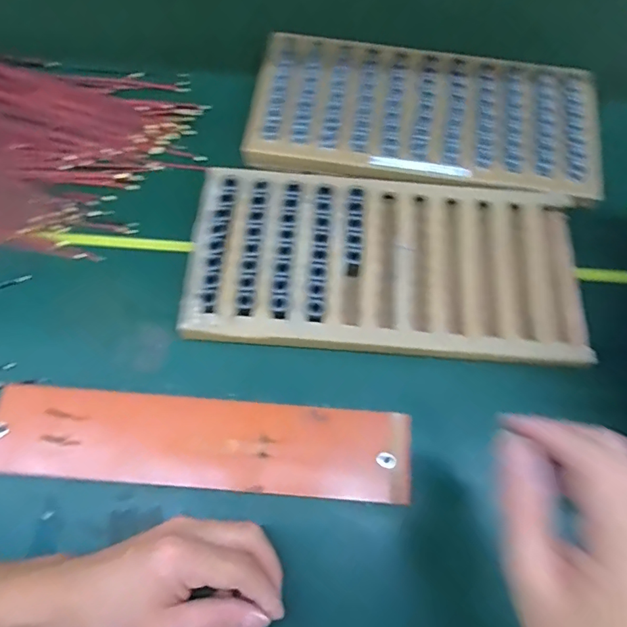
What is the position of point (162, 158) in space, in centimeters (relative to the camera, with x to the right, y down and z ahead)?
(-16.4, -16.8, 51.8)

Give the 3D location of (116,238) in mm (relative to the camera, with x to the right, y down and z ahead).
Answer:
(-198, -76, 479)

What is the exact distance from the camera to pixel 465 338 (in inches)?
16.57

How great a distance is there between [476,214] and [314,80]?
0.231 meters

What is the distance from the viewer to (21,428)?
1.308 ft

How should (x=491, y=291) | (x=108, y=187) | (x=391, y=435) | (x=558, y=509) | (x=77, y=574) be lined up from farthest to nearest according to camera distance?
(x=108, y=187) → (x=491, y=291) → (x=391, y=435) → (x=77, y=574) → (x=558, y=509)

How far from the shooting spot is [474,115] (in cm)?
50.8

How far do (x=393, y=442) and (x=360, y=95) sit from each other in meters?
0.365

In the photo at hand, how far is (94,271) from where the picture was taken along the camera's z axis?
0.469 meters

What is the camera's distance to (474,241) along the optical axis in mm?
467

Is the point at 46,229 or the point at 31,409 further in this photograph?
the point at 46,229

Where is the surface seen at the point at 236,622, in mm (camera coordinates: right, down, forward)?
(-51, 206, 318)

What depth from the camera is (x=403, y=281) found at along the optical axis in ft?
1.440

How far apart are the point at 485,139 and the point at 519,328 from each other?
20.6 cm

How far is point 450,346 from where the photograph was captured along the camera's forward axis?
0.418 m

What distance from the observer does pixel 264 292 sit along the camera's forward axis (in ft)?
1.394

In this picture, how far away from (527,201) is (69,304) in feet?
1.504

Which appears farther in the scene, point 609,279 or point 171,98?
point 171,98

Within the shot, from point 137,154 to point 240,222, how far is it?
16.2 centimetres

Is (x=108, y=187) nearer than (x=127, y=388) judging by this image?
No

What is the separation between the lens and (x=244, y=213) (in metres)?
0.456

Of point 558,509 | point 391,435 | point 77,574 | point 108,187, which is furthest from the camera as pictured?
point 108,187

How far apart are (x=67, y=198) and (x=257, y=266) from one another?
22.4 cm
